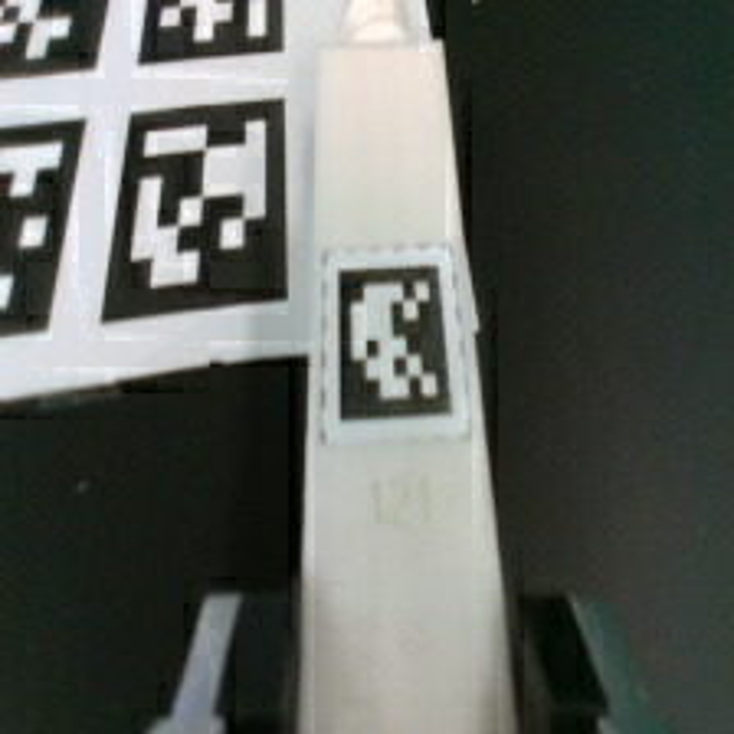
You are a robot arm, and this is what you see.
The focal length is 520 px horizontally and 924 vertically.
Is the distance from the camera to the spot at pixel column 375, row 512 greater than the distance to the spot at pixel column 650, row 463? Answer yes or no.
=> no
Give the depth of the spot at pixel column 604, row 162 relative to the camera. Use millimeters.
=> About 162 mm.
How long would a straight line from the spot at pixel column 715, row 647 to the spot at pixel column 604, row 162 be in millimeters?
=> ~86 mm
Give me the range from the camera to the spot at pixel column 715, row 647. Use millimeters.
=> 112 mm from the camera.
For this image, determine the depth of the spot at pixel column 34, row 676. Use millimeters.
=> 109 mm from the camera.
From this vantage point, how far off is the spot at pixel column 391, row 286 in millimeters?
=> That's 93 mm.
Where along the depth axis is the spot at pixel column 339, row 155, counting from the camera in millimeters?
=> 105 mm or so.
